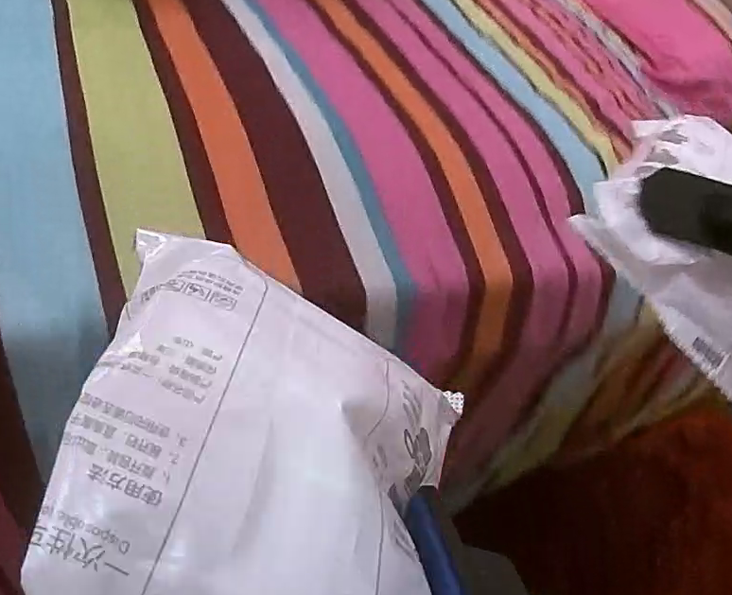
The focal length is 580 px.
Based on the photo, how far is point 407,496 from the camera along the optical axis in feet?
0.340

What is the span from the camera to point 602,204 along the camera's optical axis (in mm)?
152

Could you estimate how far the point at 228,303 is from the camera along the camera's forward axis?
10.1cm

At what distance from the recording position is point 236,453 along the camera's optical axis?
82mm

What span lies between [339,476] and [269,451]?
12mm

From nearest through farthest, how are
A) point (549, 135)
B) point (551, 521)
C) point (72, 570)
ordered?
point (72, 570), point (549, 135), point (551, 521)

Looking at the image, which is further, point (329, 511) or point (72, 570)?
point (329, 511)

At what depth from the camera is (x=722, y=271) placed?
0.138 m

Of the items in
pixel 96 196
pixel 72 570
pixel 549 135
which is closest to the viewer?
pixel 72 570

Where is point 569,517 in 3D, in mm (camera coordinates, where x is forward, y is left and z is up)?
(403, -161, -162)

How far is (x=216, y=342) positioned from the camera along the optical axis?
94 millimetres

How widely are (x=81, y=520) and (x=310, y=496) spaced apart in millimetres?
34

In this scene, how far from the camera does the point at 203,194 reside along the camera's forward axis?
18.2cm

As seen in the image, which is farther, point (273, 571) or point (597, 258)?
point (597, 258)

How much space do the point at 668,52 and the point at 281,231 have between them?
565 millimetres

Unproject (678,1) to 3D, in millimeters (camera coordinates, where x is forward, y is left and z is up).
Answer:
(579, -396, 376)

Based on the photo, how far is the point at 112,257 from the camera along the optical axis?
0.517ft

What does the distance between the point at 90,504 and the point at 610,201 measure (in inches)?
5.73

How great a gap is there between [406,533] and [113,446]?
0.167ft

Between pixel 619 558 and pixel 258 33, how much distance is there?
0.374m

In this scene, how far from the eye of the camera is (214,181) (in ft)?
0.611

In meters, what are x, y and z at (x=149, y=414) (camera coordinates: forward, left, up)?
(0.080, 0.032, -0.017)

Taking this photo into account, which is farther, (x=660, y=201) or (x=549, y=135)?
(x=549, y=135)
